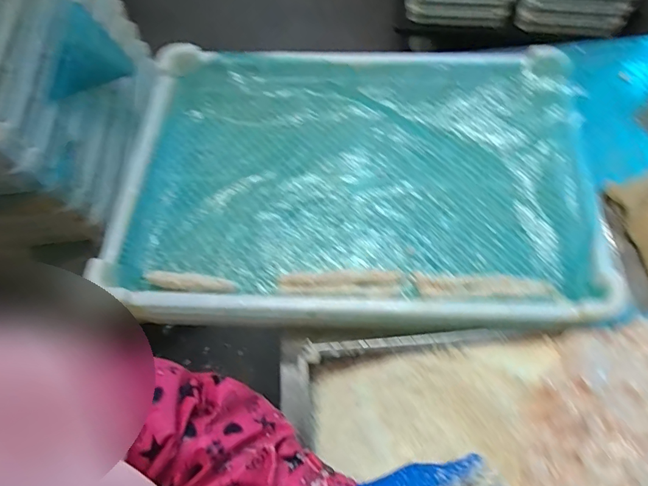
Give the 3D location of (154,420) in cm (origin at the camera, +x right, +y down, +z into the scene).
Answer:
(-11.6, 12.3, 30.2)

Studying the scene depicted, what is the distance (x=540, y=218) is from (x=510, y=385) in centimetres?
21.6

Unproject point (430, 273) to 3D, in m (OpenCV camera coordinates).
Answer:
(0.131, 0.037, 0.498)

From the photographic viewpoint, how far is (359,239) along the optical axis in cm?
53.6

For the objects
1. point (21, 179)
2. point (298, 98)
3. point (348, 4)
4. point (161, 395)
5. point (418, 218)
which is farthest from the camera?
point (348, 4)

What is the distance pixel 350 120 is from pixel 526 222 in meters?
0.286

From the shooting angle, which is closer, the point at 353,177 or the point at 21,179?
the point at 353,177

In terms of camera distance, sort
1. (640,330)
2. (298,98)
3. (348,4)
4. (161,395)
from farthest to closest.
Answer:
(348,4), (298,98), (640,330), (161,395)

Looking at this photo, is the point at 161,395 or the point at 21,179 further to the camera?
the point at 21,179

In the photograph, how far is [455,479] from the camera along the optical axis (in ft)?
1.006

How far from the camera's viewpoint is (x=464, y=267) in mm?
502

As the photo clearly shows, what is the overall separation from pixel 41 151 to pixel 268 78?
0.428 metres

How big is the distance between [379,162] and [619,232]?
14.46 inches

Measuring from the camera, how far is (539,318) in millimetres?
432

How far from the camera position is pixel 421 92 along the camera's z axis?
0.616 m

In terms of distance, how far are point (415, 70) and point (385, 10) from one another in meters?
1.406

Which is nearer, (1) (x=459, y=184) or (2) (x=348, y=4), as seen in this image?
(1) (x=459, y=184)

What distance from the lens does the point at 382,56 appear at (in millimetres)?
616

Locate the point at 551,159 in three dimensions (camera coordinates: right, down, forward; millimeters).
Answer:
(303, -112, 531)

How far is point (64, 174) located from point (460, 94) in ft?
2.371

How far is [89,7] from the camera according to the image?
3.044 feet

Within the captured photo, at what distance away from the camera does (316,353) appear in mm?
467

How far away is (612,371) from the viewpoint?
0.397m
